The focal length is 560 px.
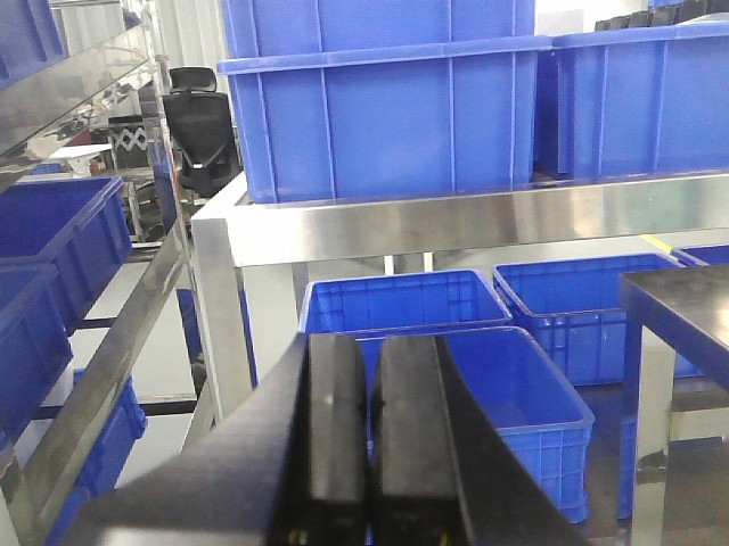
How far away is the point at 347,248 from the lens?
0.589 metres

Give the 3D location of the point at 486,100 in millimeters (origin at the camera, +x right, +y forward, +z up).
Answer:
(141, 594, 155)

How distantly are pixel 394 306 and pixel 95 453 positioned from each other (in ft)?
2.293

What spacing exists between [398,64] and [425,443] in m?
0.547

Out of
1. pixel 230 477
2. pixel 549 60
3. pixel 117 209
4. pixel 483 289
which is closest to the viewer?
pixel 230 477

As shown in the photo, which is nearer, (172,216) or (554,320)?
(554,320)

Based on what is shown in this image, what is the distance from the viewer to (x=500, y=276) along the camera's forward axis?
1.324 meters

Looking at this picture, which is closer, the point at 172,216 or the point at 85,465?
the point at 85,465

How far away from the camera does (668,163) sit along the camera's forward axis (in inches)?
24.98

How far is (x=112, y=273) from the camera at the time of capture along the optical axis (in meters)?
1.100

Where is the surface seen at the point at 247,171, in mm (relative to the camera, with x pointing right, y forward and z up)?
(-118, 633, 86)

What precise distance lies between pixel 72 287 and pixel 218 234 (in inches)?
19.56

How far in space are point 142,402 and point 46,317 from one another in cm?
59.0

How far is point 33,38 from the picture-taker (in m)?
1.004

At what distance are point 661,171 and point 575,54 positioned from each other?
6.45 inches

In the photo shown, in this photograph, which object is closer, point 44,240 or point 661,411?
point 661,411

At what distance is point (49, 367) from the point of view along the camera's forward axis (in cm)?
83.7

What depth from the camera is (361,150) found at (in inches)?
24.11

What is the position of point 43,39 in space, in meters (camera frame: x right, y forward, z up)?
(-0.563, 1.035, 0.382)

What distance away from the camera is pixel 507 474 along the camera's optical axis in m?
0.073

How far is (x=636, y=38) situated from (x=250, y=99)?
0.404m

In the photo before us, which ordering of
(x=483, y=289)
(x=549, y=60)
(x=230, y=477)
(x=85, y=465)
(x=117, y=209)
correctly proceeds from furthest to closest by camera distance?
(x=483, y=289), (x=117, y=209), (x=85, y=465), (x=549, y=60), (x=230, y=477)

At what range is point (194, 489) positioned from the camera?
65 millimetres
